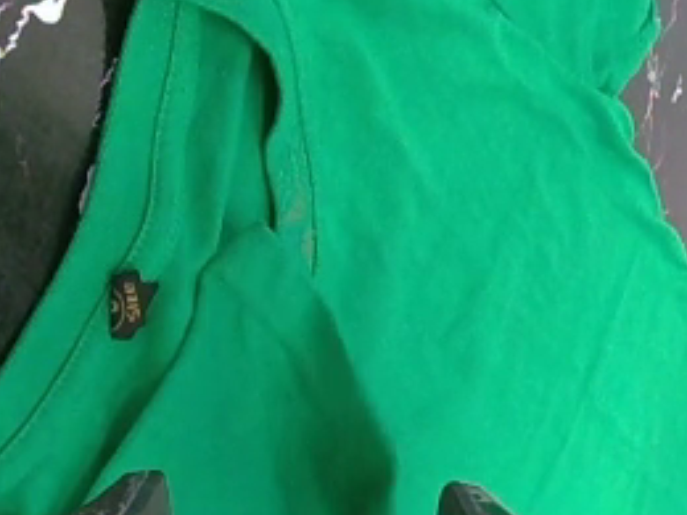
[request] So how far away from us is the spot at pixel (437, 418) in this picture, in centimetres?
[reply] 40.3 centimetres.
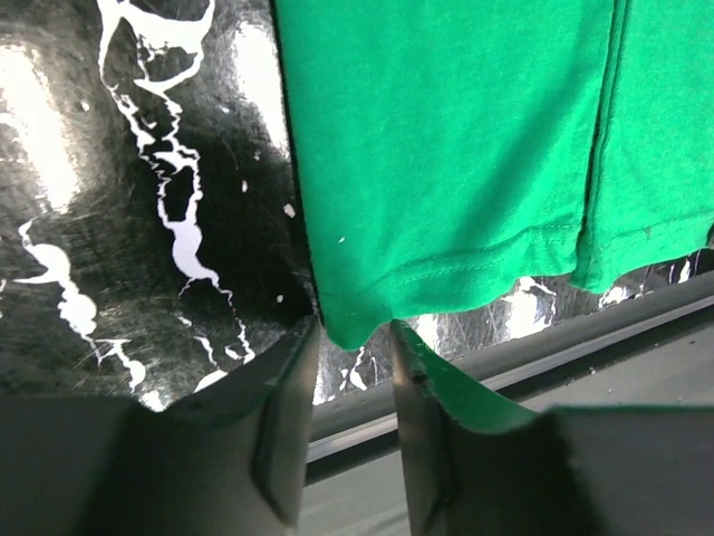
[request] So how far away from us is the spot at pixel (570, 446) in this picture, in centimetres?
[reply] 3.3 centimetres.
